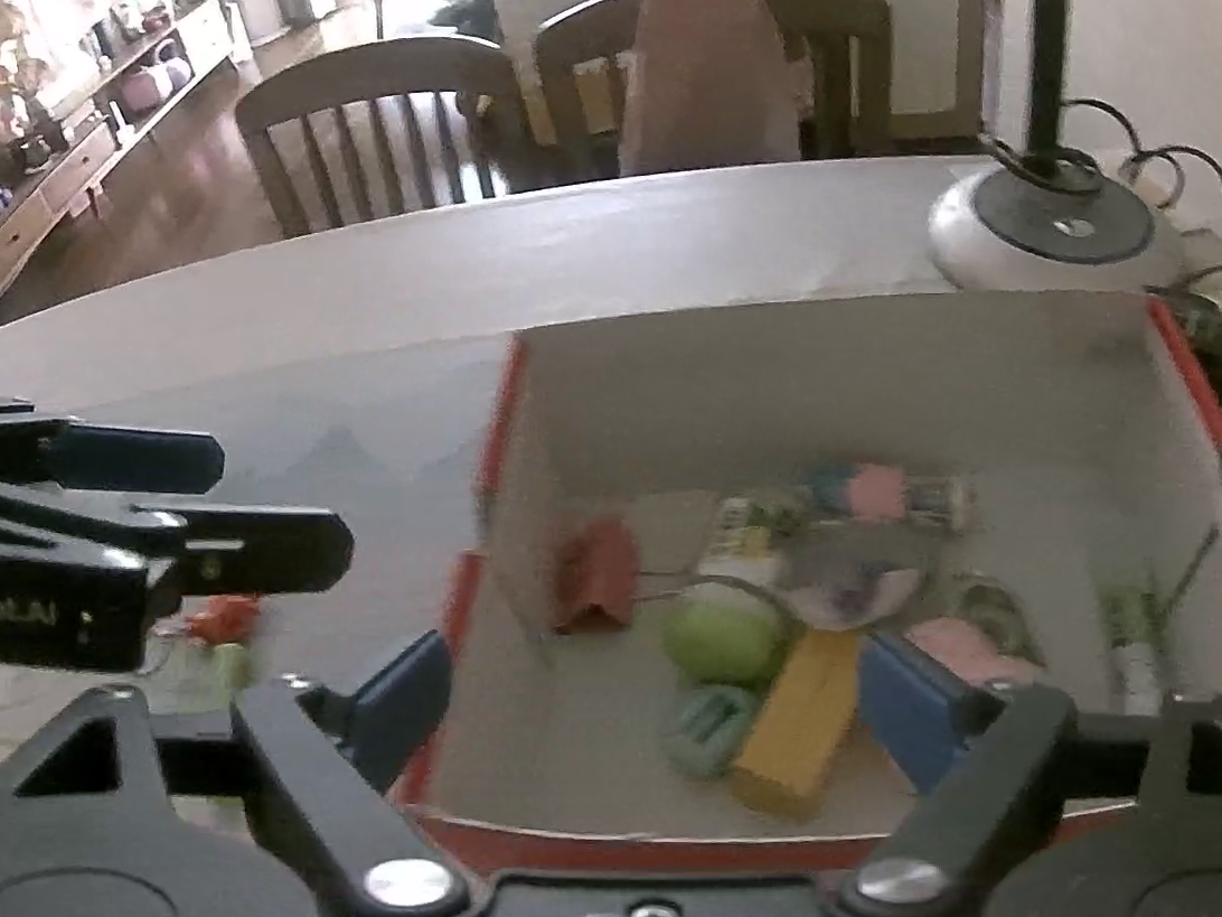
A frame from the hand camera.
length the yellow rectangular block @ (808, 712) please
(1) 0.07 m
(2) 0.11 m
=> (1) 0.07 m
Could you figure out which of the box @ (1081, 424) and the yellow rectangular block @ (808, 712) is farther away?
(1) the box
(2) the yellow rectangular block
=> (1) the box
